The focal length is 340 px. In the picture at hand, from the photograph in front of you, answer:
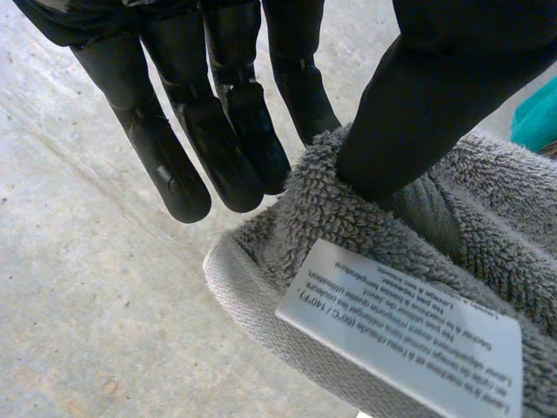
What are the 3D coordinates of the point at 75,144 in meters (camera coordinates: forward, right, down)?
(0.705, -0.424, -0.141)

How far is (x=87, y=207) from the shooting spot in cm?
67.2

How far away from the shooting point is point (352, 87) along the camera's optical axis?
95.0 centimetres

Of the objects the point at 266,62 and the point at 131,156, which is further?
the point at 266,62

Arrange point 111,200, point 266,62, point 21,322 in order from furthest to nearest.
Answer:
point 266,62
point 111,200
point 21,322

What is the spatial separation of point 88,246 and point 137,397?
0.956 ft

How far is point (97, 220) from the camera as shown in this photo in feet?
2.197

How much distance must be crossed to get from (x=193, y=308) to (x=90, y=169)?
0.355 metres

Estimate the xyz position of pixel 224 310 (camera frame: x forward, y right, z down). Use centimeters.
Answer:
(68.1, -10.8, 19.6)

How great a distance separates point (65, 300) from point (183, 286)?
8.13 inches

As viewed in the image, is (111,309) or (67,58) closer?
(111,309)

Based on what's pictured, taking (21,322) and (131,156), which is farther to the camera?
(131,156)

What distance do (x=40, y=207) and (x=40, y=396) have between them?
0.333 metres

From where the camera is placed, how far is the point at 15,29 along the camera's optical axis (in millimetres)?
749

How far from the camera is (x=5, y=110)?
0.690 meters

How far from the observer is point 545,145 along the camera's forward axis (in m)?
0.542

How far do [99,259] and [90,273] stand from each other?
1.18 inches

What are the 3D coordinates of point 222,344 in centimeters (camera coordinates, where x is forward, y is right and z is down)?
(66.0, -11.0, 25.6)

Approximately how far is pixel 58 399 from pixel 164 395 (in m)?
0.170

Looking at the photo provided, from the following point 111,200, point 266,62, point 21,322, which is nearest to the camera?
point 21,322

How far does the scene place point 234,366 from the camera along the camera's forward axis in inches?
25.71

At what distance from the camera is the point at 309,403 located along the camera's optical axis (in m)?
0.667

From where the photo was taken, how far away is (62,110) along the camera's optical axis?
72.0cm
